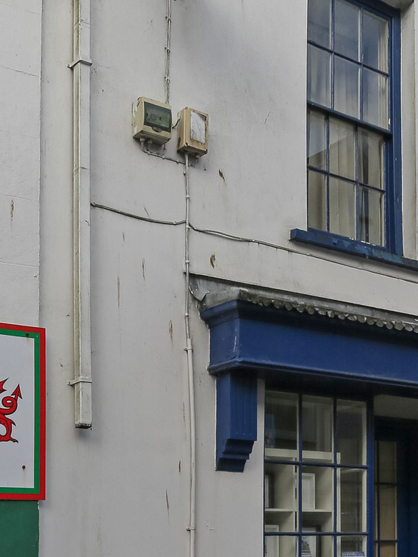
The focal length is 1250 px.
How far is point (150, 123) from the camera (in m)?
7.57
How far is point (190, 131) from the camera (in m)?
7.81
